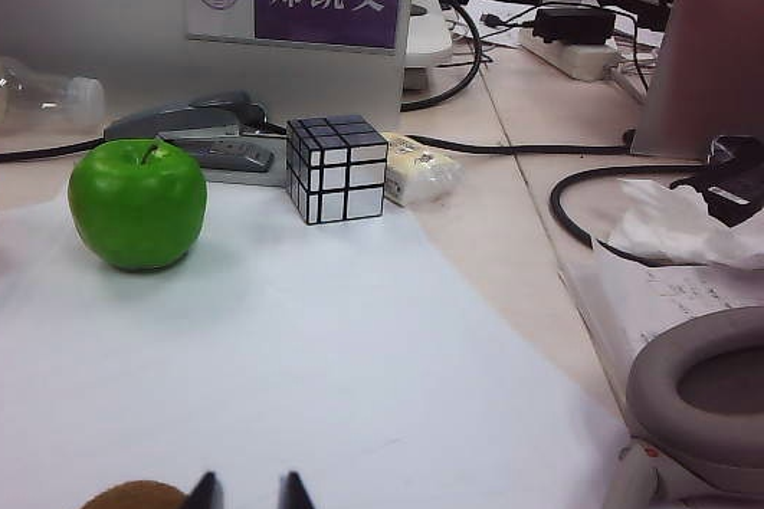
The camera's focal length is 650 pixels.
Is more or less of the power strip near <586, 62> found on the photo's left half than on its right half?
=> less
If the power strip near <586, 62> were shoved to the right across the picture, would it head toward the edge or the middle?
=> the edge
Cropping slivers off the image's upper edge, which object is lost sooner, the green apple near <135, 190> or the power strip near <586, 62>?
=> the power strip
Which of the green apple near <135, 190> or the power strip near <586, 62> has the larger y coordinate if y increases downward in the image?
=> the green apple
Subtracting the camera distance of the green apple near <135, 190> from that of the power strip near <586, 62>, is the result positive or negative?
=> positive
